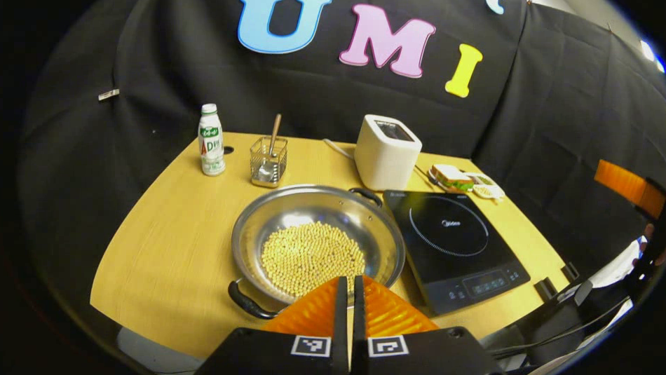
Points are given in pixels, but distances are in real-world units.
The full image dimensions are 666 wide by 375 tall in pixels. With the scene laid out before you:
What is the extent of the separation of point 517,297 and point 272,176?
66.5 cm

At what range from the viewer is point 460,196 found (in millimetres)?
526

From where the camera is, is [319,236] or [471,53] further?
[471,53]

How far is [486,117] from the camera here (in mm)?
930

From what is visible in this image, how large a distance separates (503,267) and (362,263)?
0.29 meters

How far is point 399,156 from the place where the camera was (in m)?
0.52

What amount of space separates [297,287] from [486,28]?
1.32 m

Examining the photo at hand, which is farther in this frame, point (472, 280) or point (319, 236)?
point (319, 236)

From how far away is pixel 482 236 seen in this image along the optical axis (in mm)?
399

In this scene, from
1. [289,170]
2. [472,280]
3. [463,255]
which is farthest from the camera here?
[289,170]

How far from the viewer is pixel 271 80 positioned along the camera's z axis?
70.9 centimetres

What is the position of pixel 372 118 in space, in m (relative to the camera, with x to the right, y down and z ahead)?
(0.116, -0.233, 0.633)

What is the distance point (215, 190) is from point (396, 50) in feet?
2.69

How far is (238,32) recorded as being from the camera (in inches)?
21.44

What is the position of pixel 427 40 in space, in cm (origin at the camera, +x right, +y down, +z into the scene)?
(37.1, -67.3, 65.8)

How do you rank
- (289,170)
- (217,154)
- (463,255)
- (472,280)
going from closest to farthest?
1. (472,280)
2. (463,255)
3. (217,154)
4. (289,170)

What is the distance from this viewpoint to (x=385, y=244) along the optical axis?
1.199 feet

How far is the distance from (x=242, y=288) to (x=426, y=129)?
3.220 feet

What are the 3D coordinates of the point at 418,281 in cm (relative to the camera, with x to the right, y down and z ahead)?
(13.1, 17.1, 30.8)

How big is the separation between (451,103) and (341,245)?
89.6cm

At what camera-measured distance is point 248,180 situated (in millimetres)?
548

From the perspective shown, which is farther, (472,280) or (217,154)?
(217,154)

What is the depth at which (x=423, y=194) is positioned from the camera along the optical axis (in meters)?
0.51
